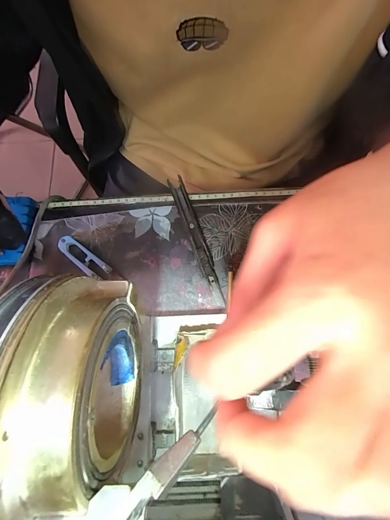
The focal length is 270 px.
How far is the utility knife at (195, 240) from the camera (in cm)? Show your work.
Opposite edges: (177, 186), (222, 304)
True size parallel to the image plane ≈ 14.7 cm
Size in the image = √((222 - 177)² + (304 - 186)²) = 126 px
Depth = focal length × true size / size in the image = 270 × 14.7 / 126 = 31.5 cm
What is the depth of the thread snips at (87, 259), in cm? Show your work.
Opposite edges: (58, 239), (108, 278)
True size parallel to the image plane ≈ 7.3 cm
Size in the image = √((108 - 58)² + (278 - 239)²) = 63 px
Depth = focal length × true size / size in the image = 270 × 7.3 / 63 = 31.3 cm
